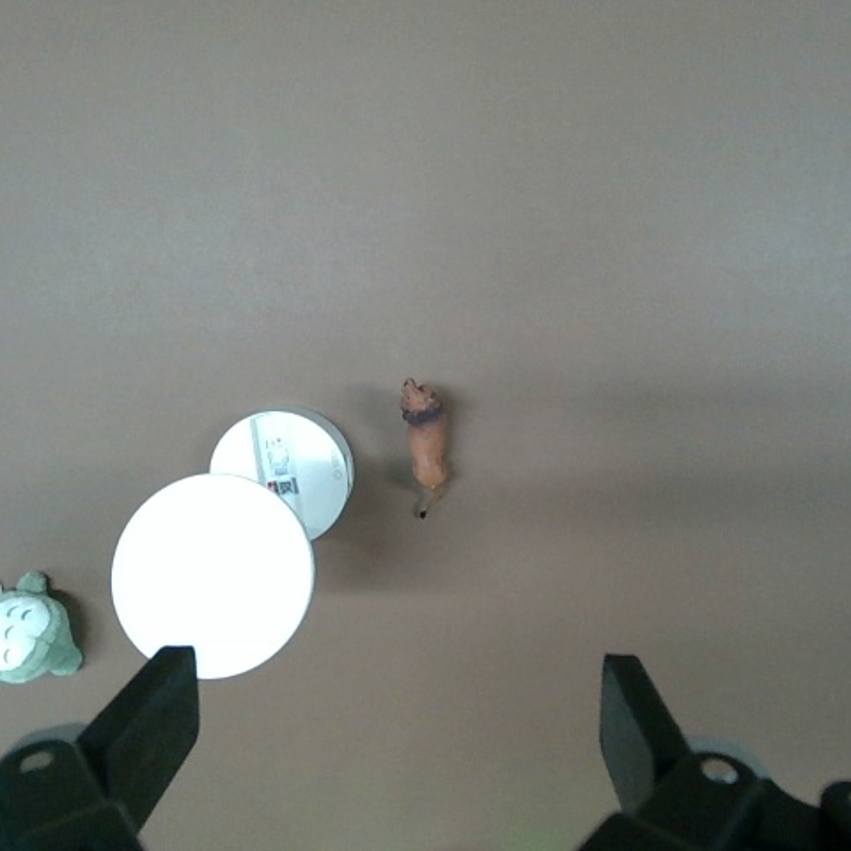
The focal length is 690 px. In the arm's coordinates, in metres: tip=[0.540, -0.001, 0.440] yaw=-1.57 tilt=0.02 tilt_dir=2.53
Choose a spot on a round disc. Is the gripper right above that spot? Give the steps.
Round disc: pixel (211, 571)
Going straight down, the gripper lands at: (437, 458)
Error right in the image: about -0.128 m
Error up in the image: about -0.042 m
Image right, in the arm's axes = (cos(yaw), sin(yaw)) = (cos(-1.57), sin(-1.57)) = (0.001, -1.000)
Image up, in the arm's axes = (-sin(yaw), cos(yaw)) = (1.000, 0.001)
Move = error right * image right + error up * image up = -0.128 * (0.001, -1.000) + (-0.042) * (1.000, 0.001) = (-0.042, 0.128) m
New position = tip + move = (0.540, -0.001) + (-0.042, 0.128) = (0.498, 0.127) m
Length of the move = sqrt((-0.042)^2 + 0.128^2) = 0.135 m
Lined up (within 0.02 m)? 0.135 >= 0.02, so no
